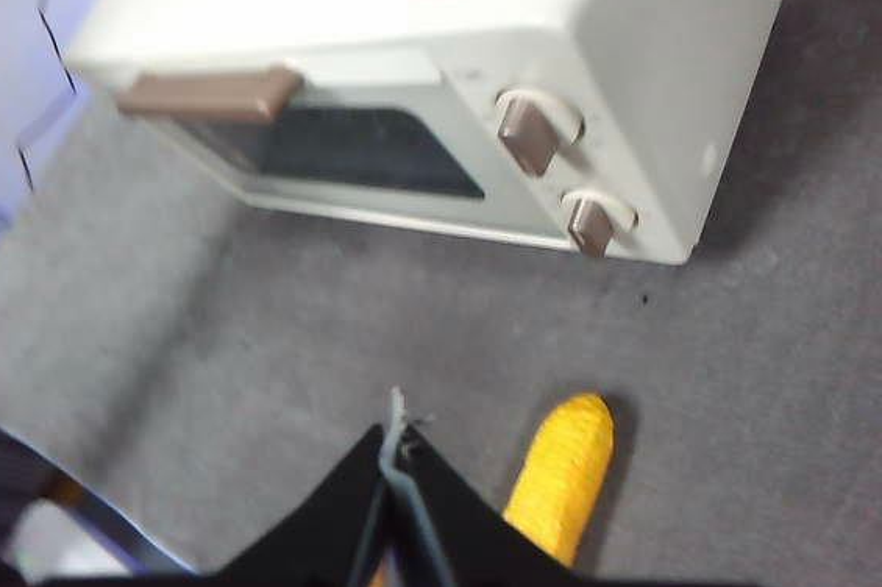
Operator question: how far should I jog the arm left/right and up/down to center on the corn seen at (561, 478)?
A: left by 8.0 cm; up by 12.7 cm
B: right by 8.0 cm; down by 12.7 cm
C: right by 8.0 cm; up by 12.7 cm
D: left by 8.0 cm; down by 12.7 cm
B: right by 8.0 cm; down by 12.7 cm

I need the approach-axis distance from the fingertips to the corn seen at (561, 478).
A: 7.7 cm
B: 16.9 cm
B: 16.9 cm

